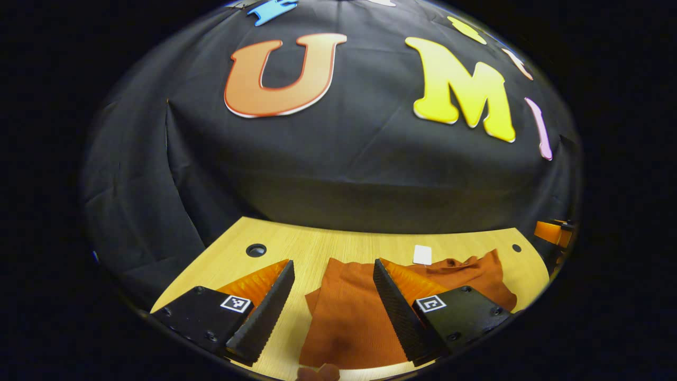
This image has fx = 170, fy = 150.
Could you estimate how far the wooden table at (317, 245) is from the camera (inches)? approximately 15 in
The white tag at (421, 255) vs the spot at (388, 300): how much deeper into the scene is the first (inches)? approximately 10 in
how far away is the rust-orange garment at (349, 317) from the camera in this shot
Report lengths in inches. approximately 7 in
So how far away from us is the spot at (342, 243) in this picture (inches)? approximately 15 in
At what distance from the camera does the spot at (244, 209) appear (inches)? approximately 18 in
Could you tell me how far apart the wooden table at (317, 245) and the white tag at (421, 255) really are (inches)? approximately 10 in
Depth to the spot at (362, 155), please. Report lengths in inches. approximately 13 in
